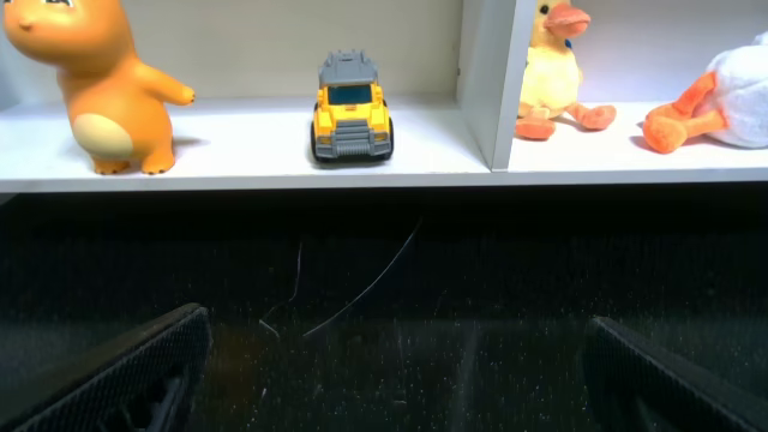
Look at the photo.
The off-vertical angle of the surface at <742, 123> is 3 deg.
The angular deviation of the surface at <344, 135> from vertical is 29 deg.
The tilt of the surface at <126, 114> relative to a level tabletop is 70 deg.
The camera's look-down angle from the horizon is 35 deg.
